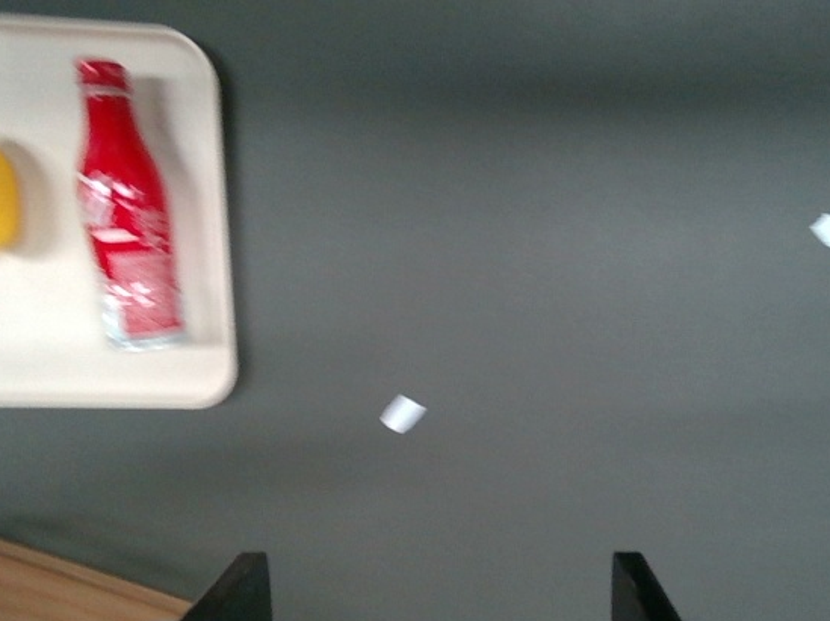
Does this frame include the tray? (Y/N)
Y
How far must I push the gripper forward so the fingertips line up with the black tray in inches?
I don't see any black tray in this image.
